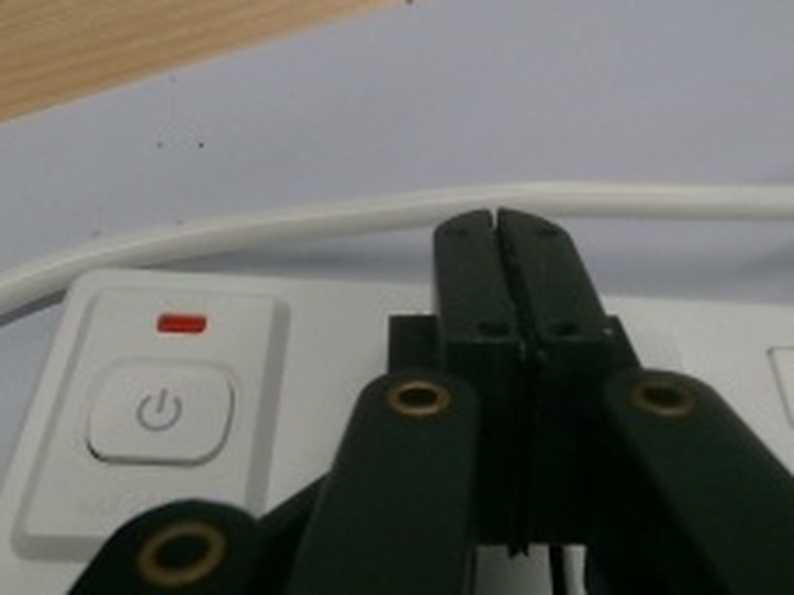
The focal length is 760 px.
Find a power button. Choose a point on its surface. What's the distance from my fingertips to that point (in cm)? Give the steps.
Where the fingertips would meet: at (486, 278), depth ≈ 11.2 cm
Power button: at (162, 411), depth ≈ 9.9 cm
Ahead = object depth − fingertip depth = 9.9 − 11.2 = -1.3 cm
Right of the fingertips ≈ -4.4 cm
Down from the fingertips ≈ 1.7 cm
Straight-line distance = √(ahead² + right² + down²) = √((-1.3)² + (-4.4)² + 1.7²) = 4.9 cm
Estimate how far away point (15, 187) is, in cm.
15.5
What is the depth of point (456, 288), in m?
0.085
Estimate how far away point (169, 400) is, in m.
0.100
